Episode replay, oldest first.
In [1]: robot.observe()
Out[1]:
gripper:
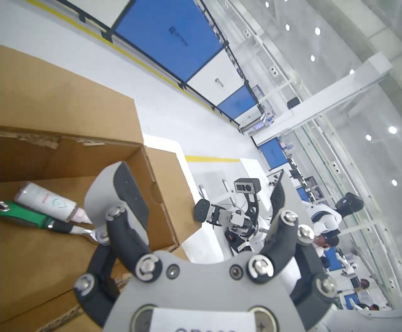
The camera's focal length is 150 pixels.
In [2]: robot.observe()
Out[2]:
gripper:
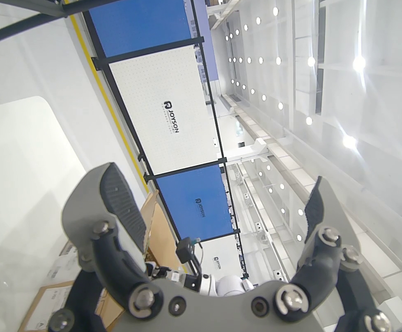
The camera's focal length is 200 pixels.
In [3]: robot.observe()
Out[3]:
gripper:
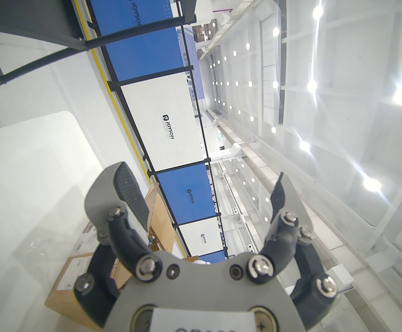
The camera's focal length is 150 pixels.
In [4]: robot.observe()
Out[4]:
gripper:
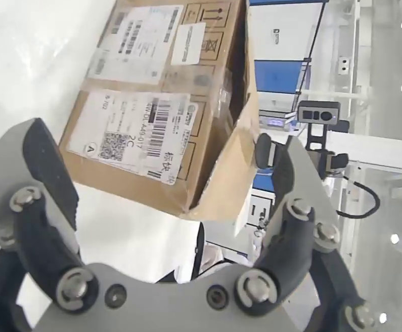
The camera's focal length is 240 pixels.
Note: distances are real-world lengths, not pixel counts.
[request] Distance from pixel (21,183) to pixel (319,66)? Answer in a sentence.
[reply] It comes to 5.98 m.
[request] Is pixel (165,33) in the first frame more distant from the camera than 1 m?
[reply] Yes
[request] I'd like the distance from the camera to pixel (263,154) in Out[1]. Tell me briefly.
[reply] Around 6.33 m.
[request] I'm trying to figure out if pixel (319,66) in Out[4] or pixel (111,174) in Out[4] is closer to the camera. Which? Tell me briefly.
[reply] Pixel (111,174) in Out[4], it seems.
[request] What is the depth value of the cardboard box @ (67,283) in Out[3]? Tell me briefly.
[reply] Looks like 0.30 m.
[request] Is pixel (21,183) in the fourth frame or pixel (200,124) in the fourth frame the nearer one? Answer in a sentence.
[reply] Pixel (21,183) in the fourth frame is closer to the camera.
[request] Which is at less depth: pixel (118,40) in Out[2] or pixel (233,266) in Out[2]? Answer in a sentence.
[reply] It's pixel (118,40) in Out[2].
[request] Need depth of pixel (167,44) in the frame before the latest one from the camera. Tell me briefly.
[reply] 2.03 m from the camera.
